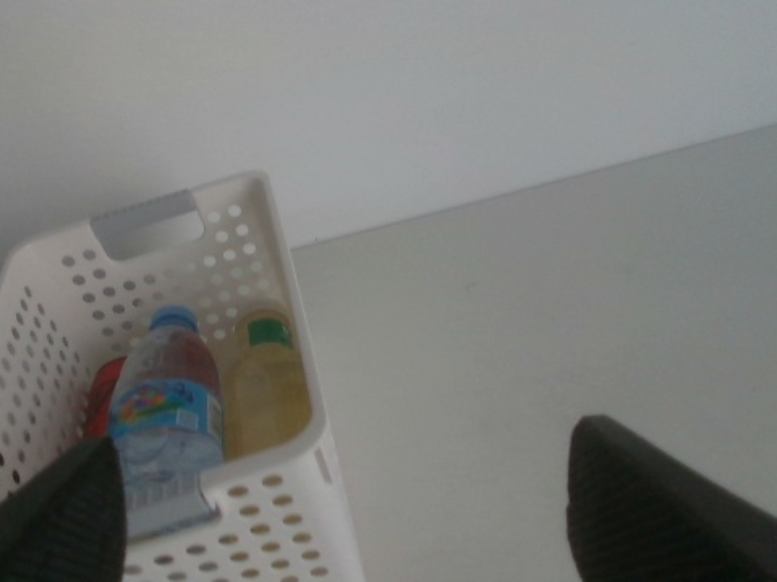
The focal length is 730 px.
**Question:** would 0.5 m of forward travel leave the gripper short of the bottle at pixel 165,403
**Answer:** no

**Question:** In this wrist-cam shot, is the bottle at pixel 165,403 right of the fingers?
**Answer:** no

